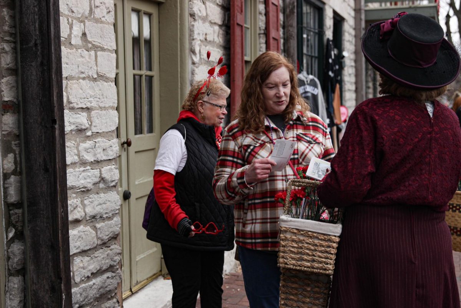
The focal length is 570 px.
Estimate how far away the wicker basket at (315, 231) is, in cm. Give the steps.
Opposite edges: (307, 179), (307, 272)
Real size ~ 38.0 cm
Size in the image = 272 - 179 = 93 px
Distance from the camera = focal length * real size / size in the image = 570 * 38.0 / 93 = 232.9 cm
